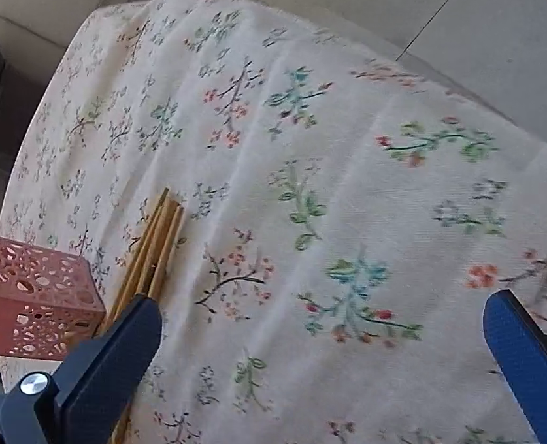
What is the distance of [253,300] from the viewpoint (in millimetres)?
206

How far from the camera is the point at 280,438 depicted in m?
0.18

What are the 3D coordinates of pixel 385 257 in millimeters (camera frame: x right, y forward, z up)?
(46, 163, -15)

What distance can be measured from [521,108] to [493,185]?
30.9cm

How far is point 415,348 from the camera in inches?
5.82

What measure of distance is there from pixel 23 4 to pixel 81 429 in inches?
50.35

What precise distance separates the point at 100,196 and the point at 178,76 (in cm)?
12.7

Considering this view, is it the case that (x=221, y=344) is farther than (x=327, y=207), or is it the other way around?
(x=221, y=344)

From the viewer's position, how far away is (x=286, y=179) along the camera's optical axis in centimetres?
20.3

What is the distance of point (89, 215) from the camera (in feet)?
1.12

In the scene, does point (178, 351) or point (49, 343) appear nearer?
point (178, 351)

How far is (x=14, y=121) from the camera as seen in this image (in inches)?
35.00

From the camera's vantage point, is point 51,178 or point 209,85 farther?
point 51,178

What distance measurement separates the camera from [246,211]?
21.7cm

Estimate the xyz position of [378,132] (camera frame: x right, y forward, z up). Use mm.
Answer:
(47, 175, 40)

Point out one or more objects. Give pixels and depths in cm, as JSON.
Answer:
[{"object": "basket", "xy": [30, 304], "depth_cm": 24.9}]

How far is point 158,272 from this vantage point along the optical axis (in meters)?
0.25

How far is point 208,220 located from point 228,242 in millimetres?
23
